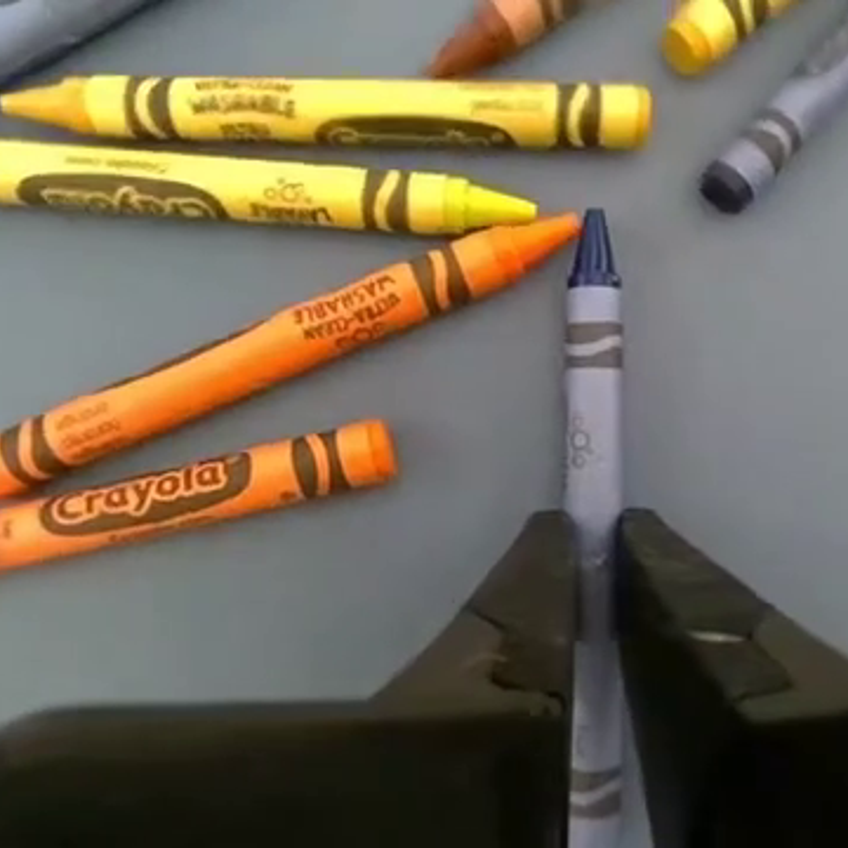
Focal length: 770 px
If the image were rotated a full 360 degrees, which side would the blue-grey crayon at column 842, row 60 be on, left or right? Right
Were the wrist camera rolled upside down about its lens axis, would the yellow crayon at column 392, row 114 show up to the right or left of the blue-grey crayon at column 842, row 60? Right
